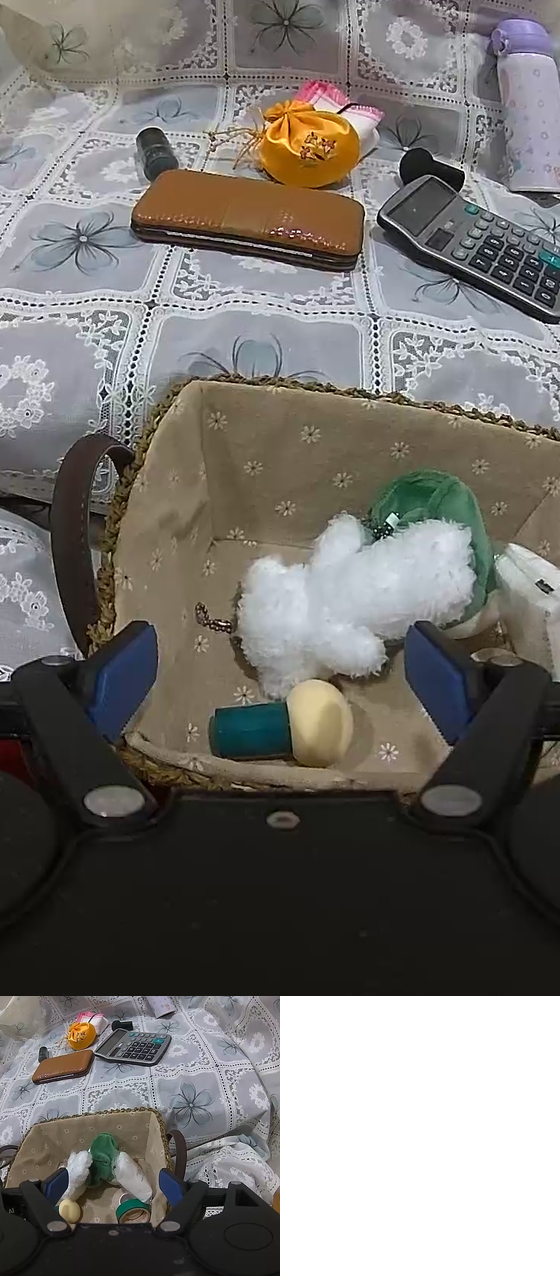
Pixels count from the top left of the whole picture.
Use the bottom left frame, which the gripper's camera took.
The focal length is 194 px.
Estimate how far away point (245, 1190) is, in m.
0.073
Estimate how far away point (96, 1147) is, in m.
0.287
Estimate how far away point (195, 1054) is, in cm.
33.0
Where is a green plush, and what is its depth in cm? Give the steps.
Location: (104, 1155)
Endpoints: (100, 1184), (107, 1132)
Size in pixels = √((107 - 100)² + (1184 - 1132)²) = 52 px
Real size ≈ 8.2 cm
Distance = focal length · real size / size in pixels = 194 · 8.2 / 52 = 30.6 cm
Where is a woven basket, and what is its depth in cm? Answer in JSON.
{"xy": [84, 1129], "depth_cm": 32.8}
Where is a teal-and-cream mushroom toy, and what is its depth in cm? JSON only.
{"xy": [70, 1211], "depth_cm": 26.8}
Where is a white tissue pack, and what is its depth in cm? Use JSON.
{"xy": [133, 1176], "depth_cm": 23.6}
